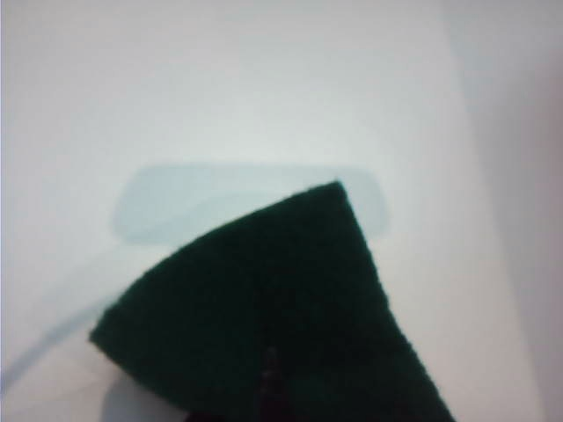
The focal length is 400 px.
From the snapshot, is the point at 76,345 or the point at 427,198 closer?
the point at 76,345

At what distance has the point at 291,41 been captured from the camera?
14.3 centimetres

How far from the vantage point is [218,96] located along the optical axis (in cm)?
13.0

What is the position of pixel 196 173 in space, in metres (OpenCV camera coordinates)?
(-0.028, -0.012, 0.121)

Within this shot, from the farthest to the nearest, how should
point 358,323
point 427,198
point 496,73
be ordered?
1. point 496,73
2. point 427,198
3. point 358,323

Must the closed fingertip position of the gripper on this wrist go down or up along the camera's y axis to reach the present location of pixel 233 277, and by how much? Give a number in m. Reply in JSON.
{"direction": "up", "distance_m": 0.023}

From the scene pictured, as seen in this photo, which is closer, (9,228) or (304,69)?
(9,228)

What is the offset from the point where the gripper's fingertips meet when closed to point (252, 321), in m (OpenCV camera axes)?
(0.001, -0.014, -0.007)

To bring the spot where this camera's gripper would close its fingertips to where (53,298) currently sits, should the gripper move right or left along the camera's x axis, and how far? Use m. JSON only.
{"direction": "left", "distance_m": 0.051}

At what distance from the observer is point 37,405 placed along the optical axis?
95 millimetres

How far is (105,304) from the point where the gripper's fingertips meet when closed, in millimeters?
42

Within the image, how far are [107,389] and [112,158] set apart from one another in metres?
0.062

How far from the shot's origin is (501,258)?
13.9cm

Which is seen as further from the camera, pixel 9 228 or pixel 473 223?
pixel 473 223

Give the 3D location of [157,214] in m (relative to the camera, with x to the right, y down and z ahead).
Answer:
(-0.038, 0.001, 0.115)

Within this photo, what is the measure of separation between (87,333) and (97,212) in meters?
0.032

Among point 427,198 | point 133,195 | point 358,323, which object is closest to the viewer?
point 358,323

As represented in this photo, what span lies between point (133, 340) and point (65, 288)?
0.109 feet

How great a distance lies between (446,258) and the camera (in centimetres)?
13.4

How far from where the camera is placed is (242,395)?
8.3cm

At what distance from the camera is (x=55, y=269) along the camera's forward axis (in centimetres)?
10.4

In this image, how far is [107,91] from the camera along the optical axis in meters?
0.121

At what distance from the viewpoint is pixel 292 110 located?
135mm

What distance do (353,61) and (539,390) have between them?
0.420 ft

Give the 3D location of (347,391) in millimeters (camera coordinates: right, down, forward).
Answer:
(13, 40, 89)

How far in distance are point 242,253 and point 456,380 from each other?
0.268 feet
